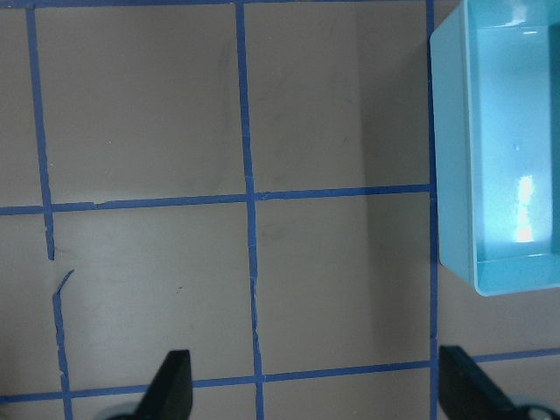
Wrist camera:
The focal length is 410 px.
How far is pixel [376, 216] from me, looking through this camera, in inches? Round it.
Answer:
roughly 21 inches
Let me know the depth of pixel [341, 388]. Report lengths in inches. Round it.
Answer:
roughly 22 inches
Nearer to camera: pixel [142, 251], or pixel [463, 125]?
Answer:
pixel [463, 125]
How far does pixel [142, 251] sit from pixel [376, 216], in inches? Round it.
Answer:
roughly 12 inches
